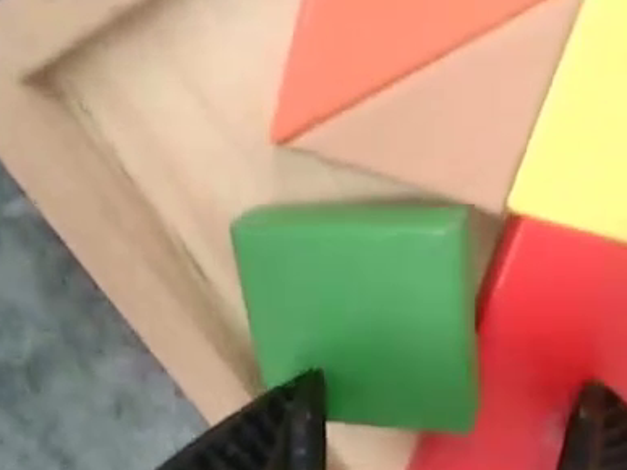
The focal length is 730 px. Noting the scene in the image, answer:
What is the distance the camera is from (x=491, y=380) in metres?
0.12

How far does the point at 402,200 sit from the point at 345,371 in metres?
0.03

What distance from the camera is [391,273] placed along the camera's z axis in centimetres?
11.3

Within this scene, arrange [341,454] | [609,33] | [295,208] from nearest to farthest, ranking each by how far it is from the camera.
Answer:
[609,33], [295,208], [341,454]

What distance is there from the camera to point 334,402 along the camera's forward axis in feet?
0.42

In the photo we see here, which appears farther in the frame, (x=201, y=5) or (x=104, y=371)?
(x=104, y=371)

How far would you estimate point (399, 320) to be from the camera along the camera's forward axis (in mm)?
117

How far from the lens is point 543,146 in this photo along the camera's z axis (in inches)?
4.22

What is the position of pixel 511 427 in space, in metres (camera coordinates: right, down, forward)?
(0.035, 0.035, 0.127)

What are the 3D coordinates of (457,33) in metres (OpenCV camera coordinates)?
(0.020, -0.028, 0.104)

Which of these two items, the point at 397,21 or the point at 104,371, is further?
the point at 104,371

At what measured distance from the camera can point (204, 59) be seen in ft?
0.38

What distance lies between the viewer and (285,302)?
0.12m

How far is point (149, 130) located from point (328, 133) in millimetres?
29

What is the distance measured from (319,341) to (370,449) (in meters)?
0.03

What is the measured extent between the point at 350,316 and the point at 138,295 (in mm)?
36

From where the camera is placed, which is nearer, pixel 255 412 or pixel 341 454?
pixel 255 412

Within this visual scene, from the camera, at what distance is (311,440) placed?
113 mm

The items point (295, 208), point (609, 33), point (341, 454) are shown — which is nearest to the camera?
point (609, 33)

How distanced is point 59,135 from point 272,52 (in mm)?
36

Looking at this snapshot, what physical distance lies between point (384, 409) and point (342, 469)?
0.02 meters

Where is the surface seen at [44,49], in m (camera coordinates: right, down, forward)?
(-0.039, -0.027, 0.113)

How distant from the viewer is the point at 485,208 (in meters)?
0.11
